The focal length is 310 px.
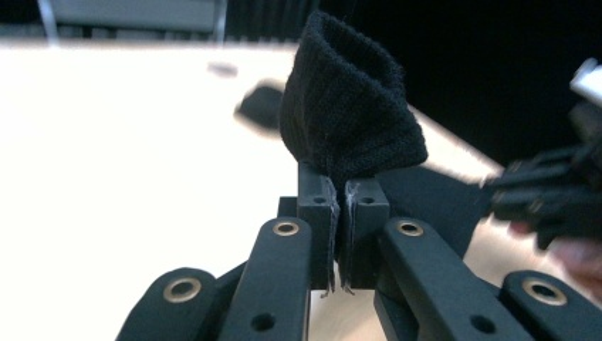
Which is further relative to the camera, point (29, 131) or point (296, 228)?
point (29, 131)

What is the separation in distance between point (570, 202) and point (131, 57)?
0.47m

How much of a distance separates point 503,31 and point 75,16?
1665 mm

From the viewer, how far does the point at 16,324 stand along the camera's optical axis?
5.96 inches

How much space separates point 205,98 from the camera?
0.36 meters

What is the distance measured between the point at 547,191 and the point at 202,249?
0.23 m

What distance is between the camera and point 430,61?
44.54 inches

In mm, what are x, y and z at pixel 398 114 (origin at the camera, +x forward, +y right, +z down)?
(89, 29, -16)

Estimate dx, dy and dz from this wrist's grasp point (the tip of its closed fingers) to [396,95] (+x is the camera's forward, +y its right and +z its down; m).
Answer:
(-0.022, 0.018, -0.029)

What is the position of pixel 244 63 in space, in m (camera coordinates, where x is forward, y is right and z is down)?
(0.473, -0.084, -0.164)

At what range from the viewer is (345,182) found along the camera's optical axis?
93 mm

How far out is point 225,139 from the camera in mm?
309

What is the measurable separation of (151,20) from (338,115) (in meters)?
1.70

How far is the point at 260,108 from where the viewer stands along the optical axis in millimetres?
342

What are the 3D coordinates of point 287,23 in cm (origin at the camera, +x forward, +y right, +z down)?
(200.4, -7.8, -95.9)

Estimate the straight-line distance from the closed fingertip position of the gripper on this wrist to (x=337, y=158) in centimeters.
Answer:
1.9

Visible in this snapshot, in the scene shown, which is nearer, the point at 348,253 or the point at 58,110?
the point at 348,253

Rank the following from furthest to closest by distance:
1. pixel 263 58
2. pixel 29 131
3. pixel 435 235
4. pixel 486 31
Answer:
pixel 486 31
pixel 263 58
pixel 29 131
pixel 435 235

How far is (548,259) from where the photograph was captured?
0.29m

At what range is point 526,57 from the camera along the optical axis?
901mm

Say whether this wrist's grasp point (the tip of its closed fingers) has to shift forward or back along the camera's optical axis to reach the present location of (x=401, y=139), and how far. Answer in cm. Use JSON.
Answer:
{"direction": "back", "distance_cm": 1.9}

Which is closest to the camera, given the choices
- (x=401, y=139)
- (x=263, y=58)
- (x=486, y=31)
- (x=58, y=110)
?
(x=401, y=139)

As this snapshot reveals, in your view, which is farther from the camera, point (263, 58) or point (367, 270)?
point (263, 58)

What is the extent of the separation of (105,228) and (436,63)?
1.18m

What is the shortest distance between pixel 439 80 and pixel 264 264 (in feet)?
4.01

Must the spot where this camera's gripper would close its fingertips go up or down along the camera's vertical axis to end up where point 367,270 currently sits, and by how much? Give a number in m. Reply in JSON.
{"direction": "down", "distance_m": 0.020}

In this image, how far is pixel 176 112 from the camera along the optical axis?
0.33 meters
